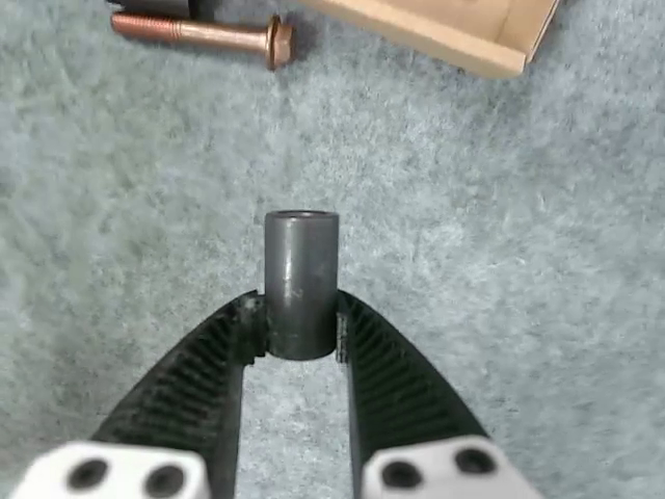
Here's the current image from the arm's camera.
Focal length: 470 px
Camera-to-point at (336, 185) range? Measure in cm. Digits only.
21.3
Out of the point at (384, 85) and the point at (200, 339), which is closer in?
point at (200, 339)
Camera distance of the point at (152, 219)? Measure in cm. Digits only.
21.9
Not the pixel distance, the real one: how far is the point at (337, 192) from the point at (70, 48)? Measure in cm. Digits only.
12.8
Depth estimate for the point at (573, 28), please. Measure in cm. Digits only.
19.4
